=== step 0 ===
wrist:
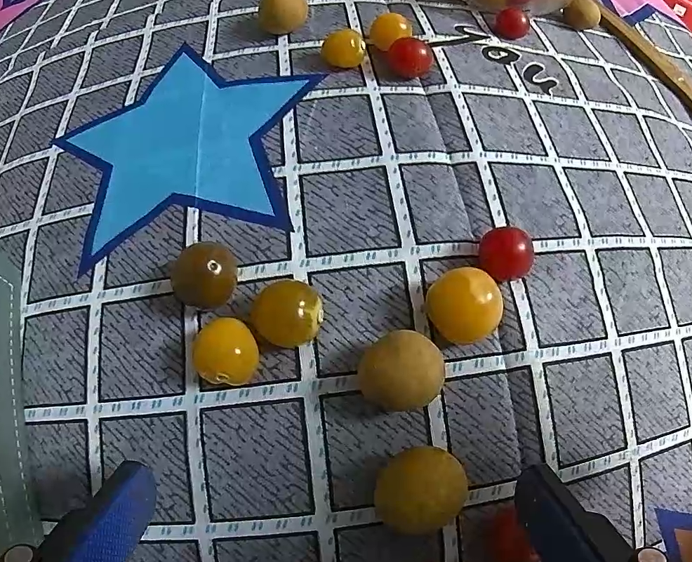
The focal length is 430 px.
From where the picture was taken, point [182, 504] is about 11.9 cm away.
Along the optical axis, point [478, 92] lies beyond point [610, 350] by 4.7 cm.
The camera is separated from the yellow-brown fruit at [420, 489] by 10.6 cm.
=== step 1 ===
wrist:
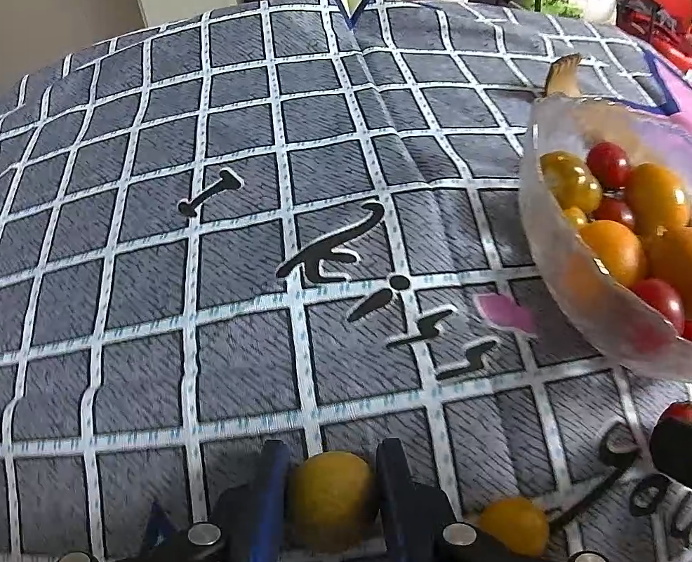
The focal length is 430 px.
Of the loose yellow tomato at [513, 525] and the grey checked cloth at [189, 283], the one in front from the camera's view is the loose yellow tomato.
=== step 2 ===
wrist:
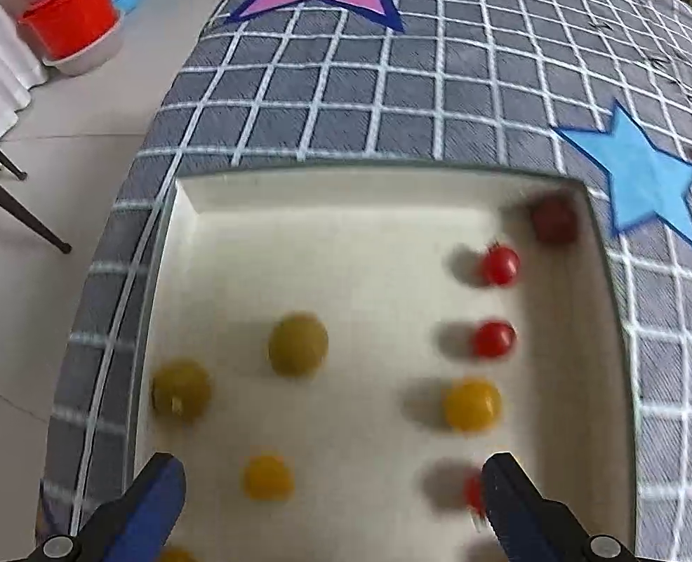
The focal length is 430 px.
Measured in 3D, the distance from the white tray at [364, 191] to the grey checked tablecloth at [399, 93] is 10.0 cm.
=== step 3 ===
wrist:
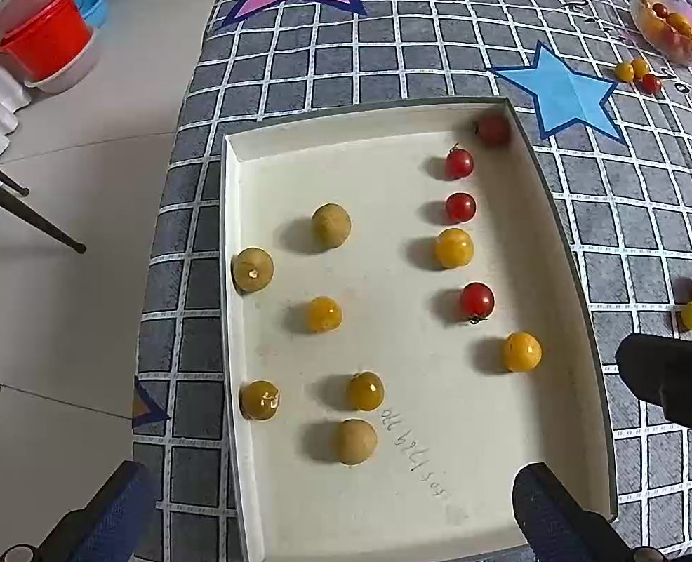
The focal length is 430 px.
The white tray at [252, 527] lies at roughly 21.2 cm from the camera.
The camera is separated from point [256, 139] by 30.5 cm.
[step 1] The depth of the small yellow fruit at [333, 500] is 9.7 cm.
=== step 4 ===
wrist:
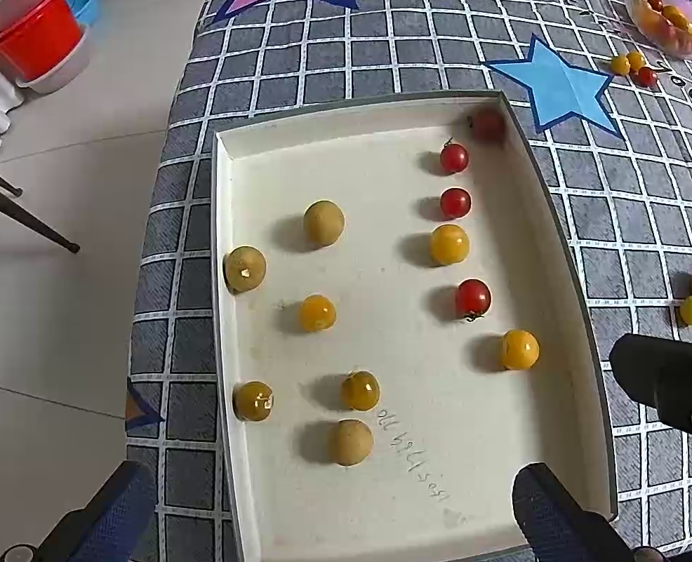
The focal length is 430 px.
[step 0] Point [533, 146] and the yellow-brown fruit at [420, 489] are 15.6 cm apart.
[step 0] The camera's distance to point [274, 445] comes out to 12.8 cm.
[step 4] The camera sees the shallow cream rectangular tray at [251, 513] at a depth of 22.2 cm.
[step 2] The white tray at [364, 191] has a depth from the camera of 21.9 cm.
